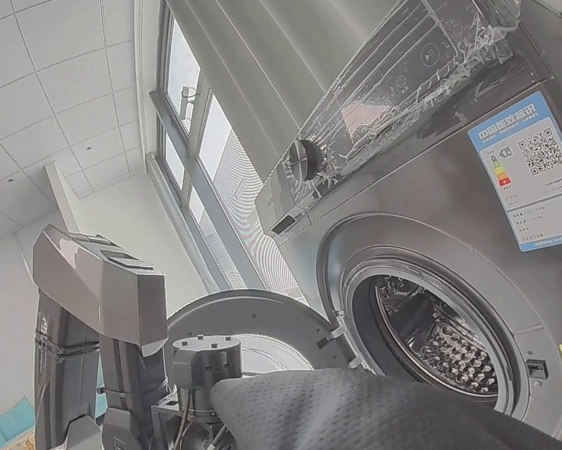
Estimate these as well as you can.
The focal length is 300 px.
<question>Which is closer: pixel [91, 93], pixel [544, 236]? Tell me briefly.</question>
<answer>Pixel [544, 236] sits closer.</answer>
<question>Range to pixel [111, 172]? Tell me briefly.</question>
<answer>I'd say 3.862 meters.</answer>
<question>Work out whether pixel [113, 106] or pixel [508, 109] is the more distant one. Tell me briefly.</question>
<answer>Probably pixel [113, 106].</answer>
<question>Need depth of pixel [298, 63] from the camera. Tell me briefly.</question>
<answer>Maybe 0.945 meters.</answer>
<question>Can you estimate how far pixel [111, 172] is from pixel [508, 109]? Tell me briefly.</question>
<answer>Around 4.490 meters, point to point.</answer>
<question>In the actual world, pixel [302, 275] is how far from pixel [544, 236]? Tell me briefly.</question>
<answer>That's roughly 0.479 meters.</answer>
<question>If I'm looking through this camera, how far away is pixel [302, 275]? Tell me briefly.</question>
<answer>Pixel [302, 275] sits about 0.622 meters away.</answer>
